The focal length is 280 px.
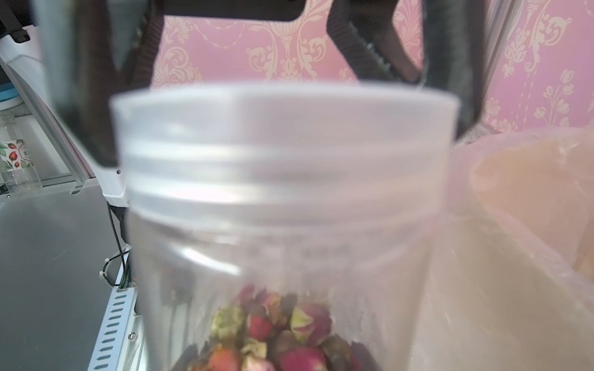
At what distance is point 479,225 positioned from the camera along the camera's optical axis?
0.509ft

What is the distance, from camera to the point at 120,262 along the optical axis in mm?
461

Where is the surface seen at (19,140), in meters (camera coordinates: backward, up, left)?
(-0.610, 0.100, 0.662)

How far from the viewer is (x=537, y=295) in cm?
12.4

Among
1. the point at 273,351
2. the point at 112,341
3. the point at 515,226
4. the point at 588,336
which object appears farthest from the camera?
the point at 112,341

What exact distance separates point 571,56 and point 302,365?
30.47 inches

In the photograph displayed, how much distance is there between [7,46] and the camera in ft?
0.805

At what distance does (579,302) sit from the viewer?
4.47 inches

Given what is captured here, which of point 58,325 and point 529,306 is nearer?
point 529,306

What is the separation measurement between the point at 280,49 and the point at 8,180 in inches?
28.01

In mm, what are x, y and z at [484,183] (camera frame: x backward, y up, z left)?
(-174, 0, -108)

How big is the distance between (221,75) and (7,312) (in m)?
0.566

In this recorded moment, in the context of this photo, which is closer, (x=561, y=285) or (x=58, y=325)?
(x=561, y=285)

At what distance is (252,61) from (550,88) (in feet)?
2.005

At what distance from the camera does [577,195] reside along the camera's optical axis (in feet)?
0.656

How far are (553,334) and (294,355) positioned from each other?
0.120 metres

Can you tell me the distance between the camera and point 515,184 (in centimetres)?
18.6

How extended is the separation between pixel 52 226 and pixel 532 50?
107.1cm

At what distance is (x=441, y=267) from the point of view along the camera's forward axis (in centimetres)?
17.7

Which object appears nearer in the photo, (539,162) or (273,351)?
(273,351)

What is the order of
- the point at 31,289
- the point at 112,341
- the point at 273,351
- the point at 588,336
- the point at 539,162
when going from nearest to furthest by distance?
the point at 273,351
the point at 588,336
the point at 539,162
the point at 112,341
the point at 31,289

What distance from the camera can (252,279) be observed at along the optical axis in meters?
0.060

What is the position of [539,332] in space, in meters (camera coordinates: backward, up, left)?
(-0.119, -0.056, -0.097)
